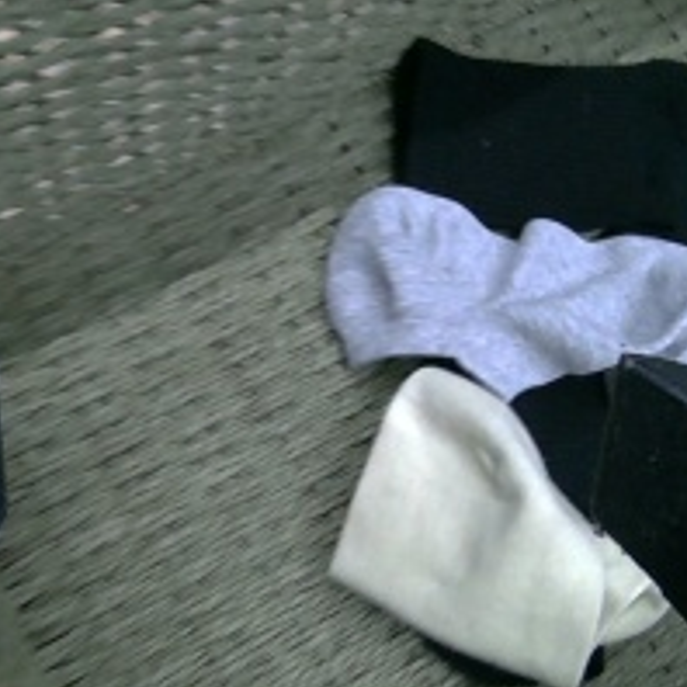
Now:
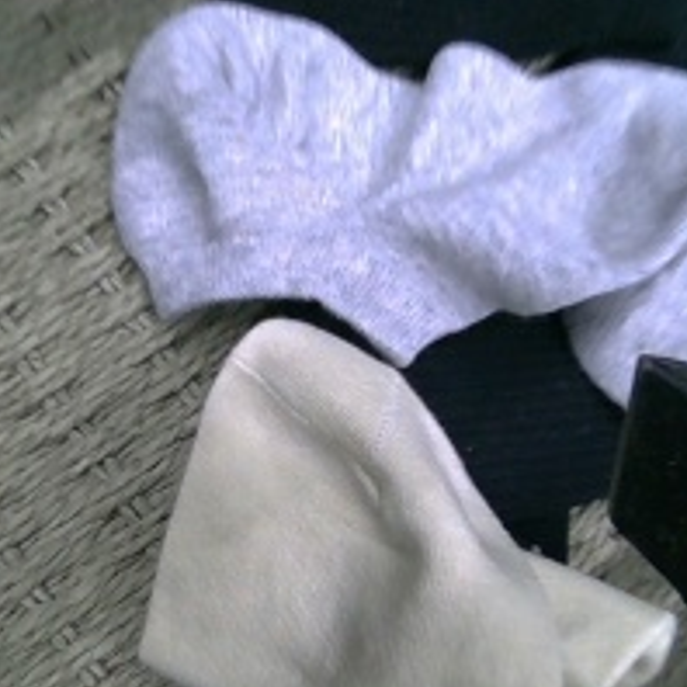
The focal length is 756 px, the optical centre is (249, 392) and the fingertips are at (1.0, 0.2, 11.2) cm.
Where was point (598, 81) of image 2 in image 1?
[629, 246]
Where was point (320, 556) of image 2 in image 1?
[455, 507]
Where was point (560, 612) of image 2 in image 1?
[603, 552]
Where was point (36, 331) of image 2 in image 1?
[271, 369]
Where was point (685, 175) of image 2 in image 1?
[683, 303]
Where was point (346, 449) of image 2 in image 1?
[474, 440]
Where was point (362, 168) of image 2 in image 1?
[482, 285]
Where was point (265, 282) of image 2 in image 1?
[423, 346]
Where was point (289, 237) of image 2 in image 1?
[439, 321]
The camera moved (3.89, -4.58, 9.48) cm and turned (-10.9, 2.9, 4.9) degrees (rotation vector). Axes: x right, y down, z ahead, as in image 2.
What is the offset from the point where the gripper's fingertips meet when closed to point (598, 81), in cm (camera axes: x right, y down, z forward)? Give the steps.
Same point in image 1: (629, 246)
Lens distortion: small
Without the rotation = (629, 246) rotated by (10.9, -2.9, -4.9) degrees = (583, 62)
Disparity in y = 62 - 81 = -19 px
Pixels from centre = 62 - 392 = -330 px
Depth = (focal length * move down - pixels from centre * move ahead) / disparity = (756 * (-4.58) - (-330) * 9.48) / (-19) = (-3462.48 - (-3128.4)) / (-19) = -334.08 / (-19) = 17.6 cm
Right of the camera = (x - centre x) * depth / focal length = (598 - 249) * 17.6 / 756 = 8.1 cm
Down from the camera = (y - centre y) * depth / focal length = (81 - 392) * 17.6 / 756 = -7.2 cm
From the fingertips = (right, down, depth) - fingertips = (8.1, -7.2, 17.6) - (1.0, 0.2, 11.2) = (7.1, -7.4, 6.4) cm
Between the fingers? no
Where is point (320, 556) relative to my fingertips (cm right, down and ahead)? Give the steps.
Same point in image 1: (455, 507)
Lens distortion: small
Without the rotation = (455, 507) rotated by (10.9, -2.9, -4.9) degrees = (416, 346)
Disparity in y = 346 - 556 = -210 px
Pixels from centre = 346 - 392 = -46 px
Depth = (focal length * move down - pixels from centre * move ahead) / disparity = (756 * (-4.58) - (-46) * 9.48) / (-210) = (-3462.48 - (-436.08)) / (-210) = -3026.4 / (-210) = 14.4 cm
Right of the camera = (x - centre x) * depth / focal length = (320 - 249) * 14.4 / 756 = 1.4 cm
Down from the camera = (y - centre y) * depth / focal length = (556 - 392) * 14.4 / 756 = 3.1 cm
From the fingertips = (right, down, depth) - fingertips = (1.4, 3.1, 14.4) - (1.0, 0.2, 11.2) = (0.4, 2.9, 3.2) cm
Between the fingers? no
